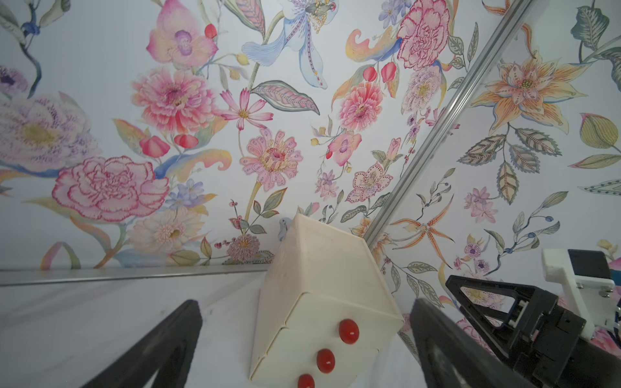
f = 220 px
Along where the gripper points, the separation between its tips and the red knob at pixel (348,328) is 5.4 in.
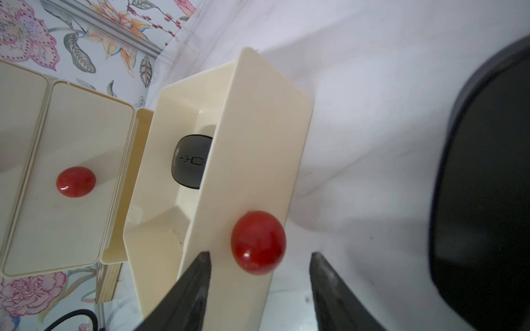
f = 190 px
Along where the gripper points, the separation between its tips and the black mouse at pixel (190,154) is 4.4 in.
